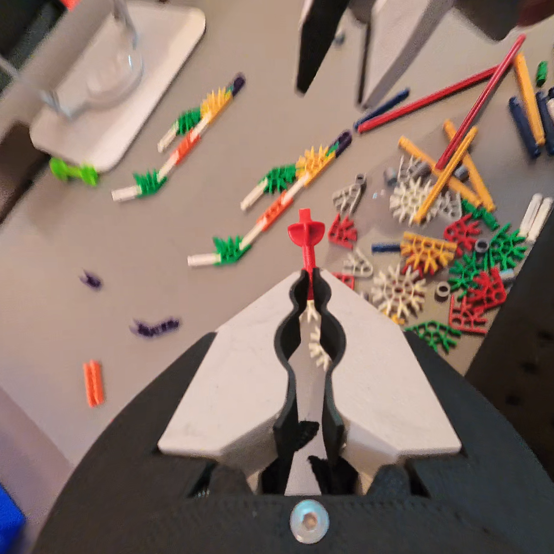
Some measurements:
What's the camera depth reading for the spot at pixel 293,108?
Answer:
About 319 mm.
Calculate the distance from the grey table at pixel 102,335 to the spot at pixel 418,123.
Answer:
I get 339 mm.
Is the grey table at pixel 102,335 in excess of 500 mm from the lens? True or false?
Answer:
False.
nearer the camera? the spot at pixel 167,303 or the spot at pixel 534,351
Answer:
Going with the spot at pixel 534,351.
